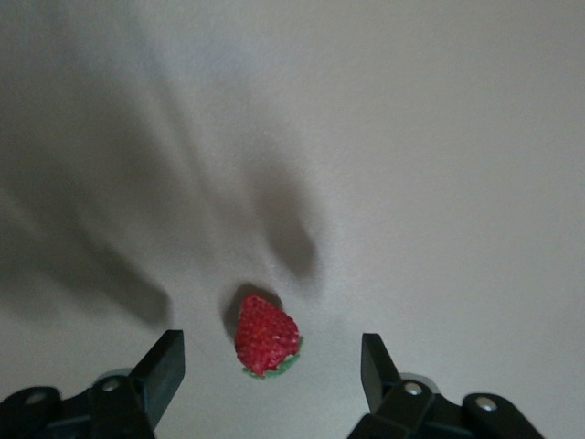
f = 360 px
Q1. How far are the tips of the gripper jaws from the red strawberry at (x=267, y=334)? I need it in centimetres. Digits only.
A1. 1.9

